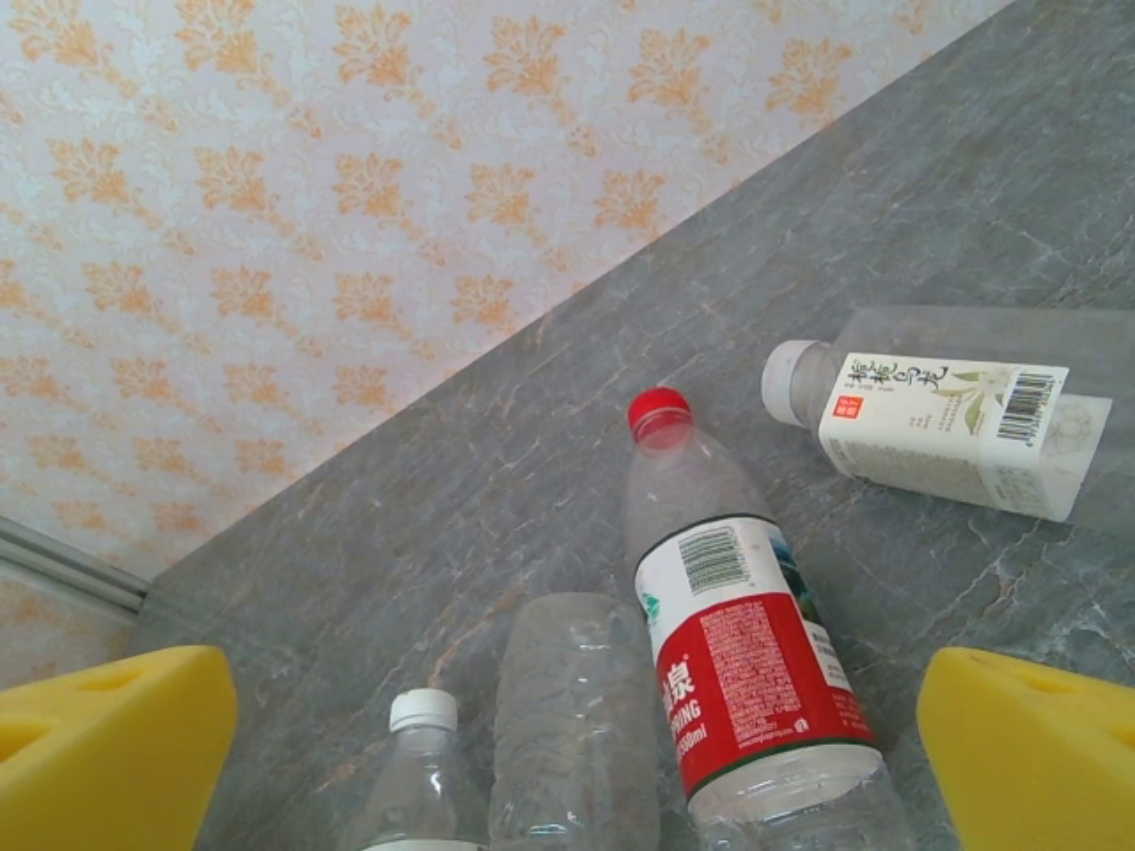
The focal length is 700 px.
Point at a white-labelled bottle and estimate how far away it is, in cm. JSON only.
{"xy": [983, 406], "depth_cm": 23.8}
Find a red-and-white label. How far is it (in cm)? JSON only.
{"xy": [754, 683], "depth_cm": 22.3}
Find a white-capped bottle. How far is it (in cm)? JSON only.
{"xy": [428, 805], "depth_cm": 28.6}
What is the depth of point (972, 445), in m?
0.235
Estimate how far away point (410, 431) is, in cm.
59.2
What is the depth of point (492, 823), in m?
0.256
